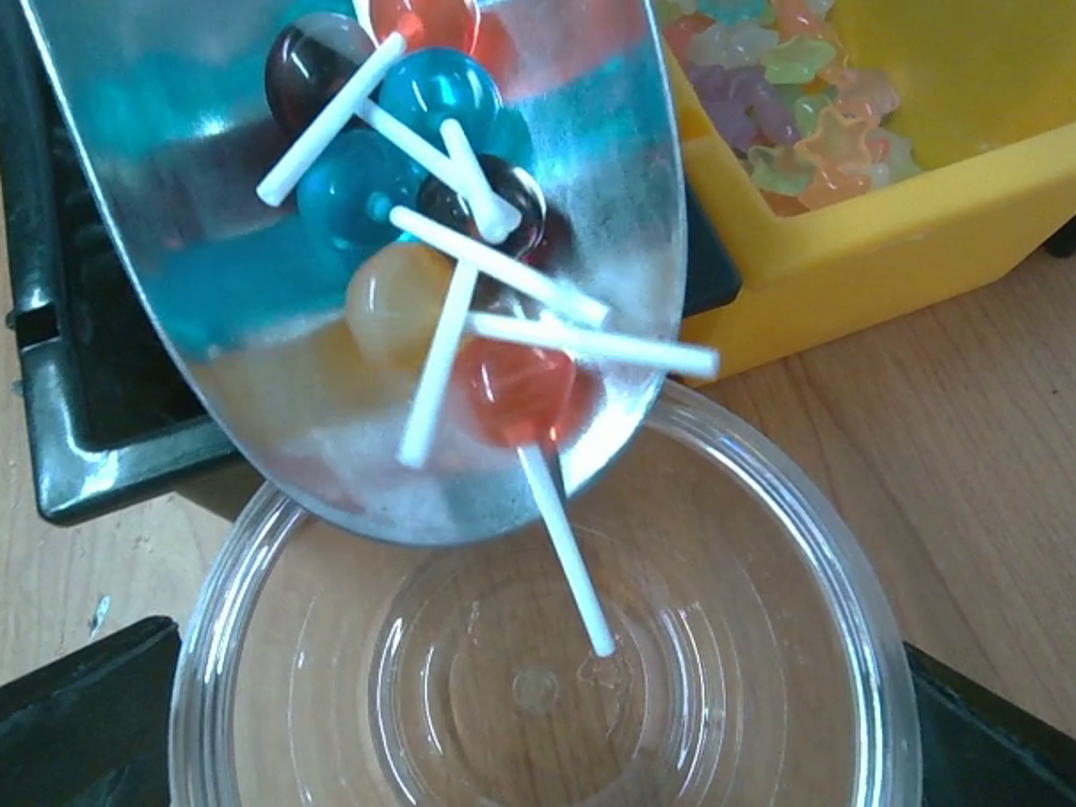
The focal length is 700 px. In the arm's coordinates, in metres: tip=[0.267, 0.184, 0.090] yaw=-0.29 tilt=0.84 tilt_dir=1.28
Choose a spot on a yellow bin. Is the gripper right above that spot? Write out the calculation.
Yellow bin: at (989, 75)
Where the gripper would land: (529, 687)
Error right in the picture: about 0.122 m
Error up in the picture: about 0.154 m
Picture right, in the arm's axes = (cos(yaw), sin(yaw)) = (cos(-0.29), sin(-0.29)) = (0.958, -0.286)
Picture up, in the arm's axes = (-sin(yaw), cos(yaw)) = (0.286, 0.958)
Move = error right * picture right + error up * picture up = 0.122 * (0.958, -0.286) + 0.154 * (0.286, 0.958) = (0.161, 0.113) m
Goal = tip + move = (0.267, 0.184) + (0.161, 0.113) = (0.428, 0.297) m
Distance to move = sqrt(0.161^2 + 0.113^2) = 0.197 m
Lined up (within 0.02 m)? 0.197 >= 0.02, so no
